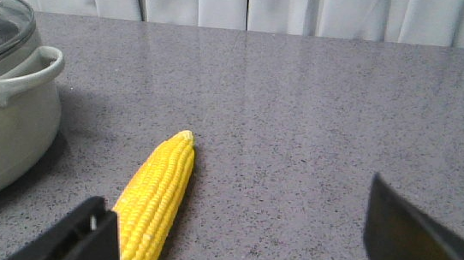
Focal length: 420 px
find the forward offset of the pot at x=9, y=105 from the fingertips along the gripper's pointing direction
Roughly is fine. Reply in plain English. Along the gripper's pointing direction, the pot at x=9, y=105 lies ahead of the fingertips by 0.24 m.
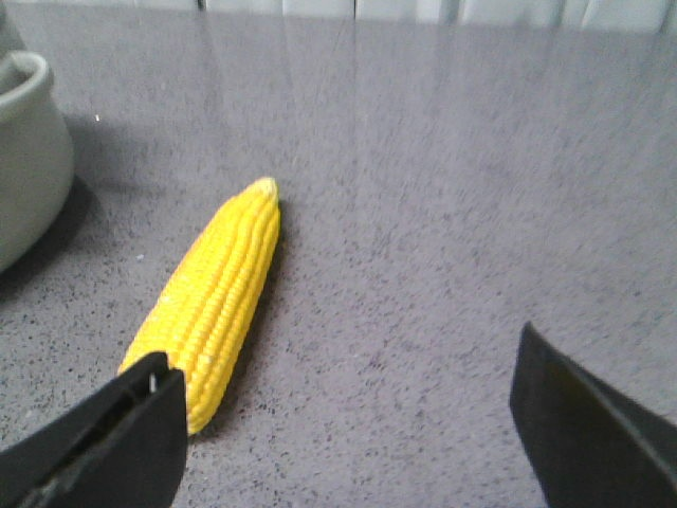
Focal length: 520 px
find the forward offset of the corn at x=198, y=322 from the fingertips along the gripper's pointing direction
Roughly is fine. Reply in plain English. Along the gripper's pointing direction, the corn at x=198, y=322 lies ahead of the fingertips by 0.13 m.
